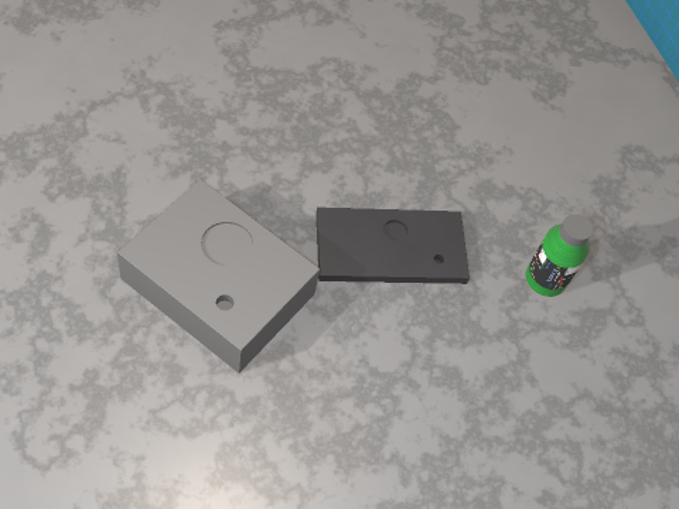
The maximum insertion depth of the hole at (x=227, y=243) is 0.3 centimeters.
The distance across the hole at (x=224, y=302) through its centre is 1.7 centimeters.
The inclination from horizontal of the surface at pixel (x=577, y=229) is 1°.
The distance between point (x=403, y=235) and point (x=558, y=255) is 16.6 centimeters.
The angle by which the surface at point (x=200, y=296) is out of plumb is 90°.
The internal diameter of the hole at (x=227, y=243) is 5.1 centimeters.
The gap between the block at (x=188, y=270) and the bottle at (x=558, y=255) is 22.8 centimeters.
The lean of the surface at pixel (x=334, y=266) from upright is 90°.
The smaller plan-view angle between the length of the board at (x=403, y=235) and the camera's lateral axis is 3°.
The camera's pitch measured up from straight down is 31°.
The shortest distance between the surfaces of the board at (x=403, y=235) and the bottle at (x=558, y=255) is 6.5 centimeters.
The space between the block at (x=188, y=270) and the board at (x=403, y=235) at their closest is 1.5 centimeters.
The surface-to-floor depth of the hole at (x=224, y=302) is 1.2 centimeters.
